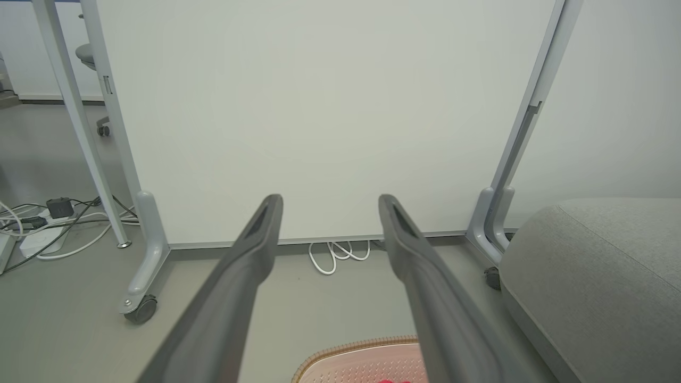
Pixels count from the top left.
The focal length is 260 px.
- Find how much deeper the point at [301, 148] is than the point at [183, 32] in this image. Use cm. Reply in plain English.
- How much farther the point at [301, 148] is than the point at [183, 32] from the camera: 14.6 cm.
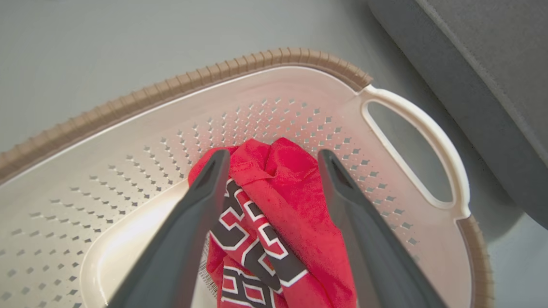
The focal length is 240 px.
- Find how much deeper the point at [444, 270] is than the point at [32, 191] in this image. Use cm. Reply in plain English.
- How much farther the point at [444, 270] is than the point at [32, 191] from the camera: 3.1 cm.
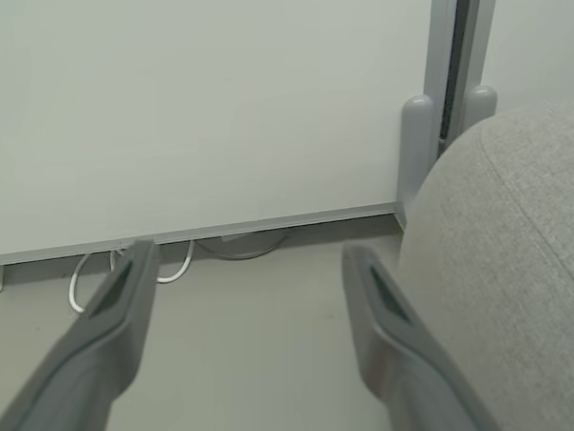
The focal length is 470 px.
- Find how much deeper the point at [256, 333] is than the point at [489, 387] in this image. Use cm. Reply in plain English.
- How much farther the point at [256, 333] is than the point at [489, 387] from the camera: 37.9 cm.
